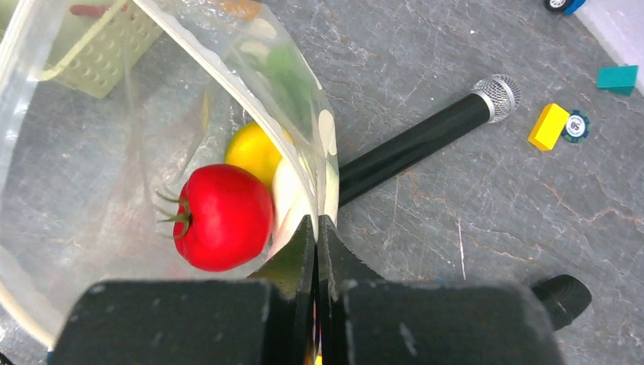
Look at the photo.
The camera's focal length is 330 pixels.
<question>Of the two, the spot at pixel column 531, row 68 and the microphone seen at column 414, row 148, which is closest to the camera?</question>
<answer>microphone seen at column 414, row 148</answer>
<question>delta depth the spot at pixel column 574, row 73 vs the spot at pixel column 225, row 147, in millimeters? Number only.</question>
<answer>64</answer>
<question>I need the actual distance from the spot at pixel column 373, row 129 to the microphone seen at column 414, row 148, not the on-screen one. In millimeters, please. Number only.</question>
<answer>52</answer>
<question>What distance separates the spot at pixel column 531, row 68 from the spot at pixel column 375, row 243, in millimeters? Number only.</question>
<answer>282</answer>
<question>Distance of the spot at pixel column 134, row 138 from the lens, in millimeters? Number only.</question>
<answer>322</answer>
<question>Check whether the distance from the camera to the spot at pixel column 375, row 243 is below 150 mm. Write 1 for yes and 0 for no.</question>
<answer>0</answer>
